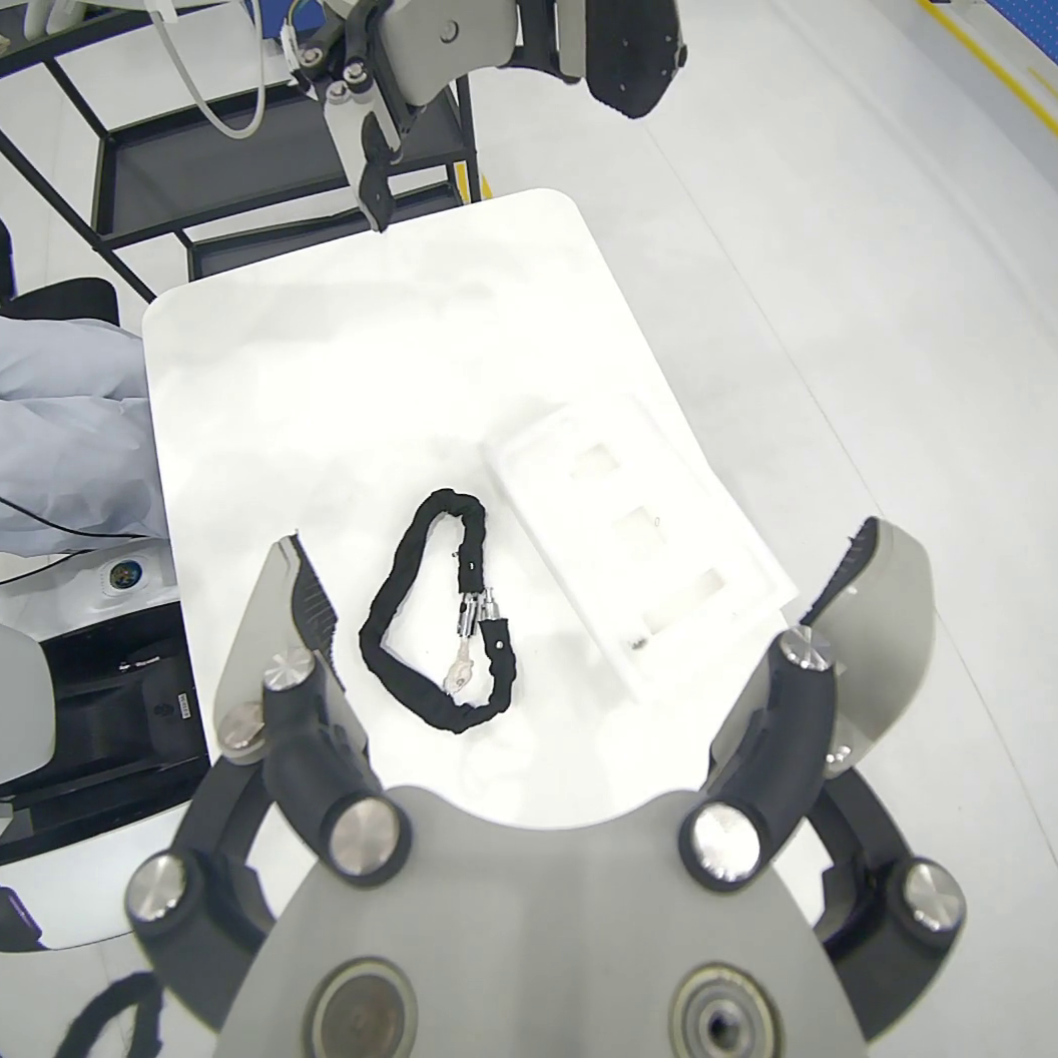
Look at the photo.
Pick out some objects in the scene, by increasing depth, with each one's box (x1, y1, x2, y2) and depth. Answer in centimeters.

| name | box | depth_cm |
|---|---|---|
| black chain lock | [360, 489, 516, 733] | 46.0 |
| white foam tray | [486, 396, 797, 700] | 49.9 |

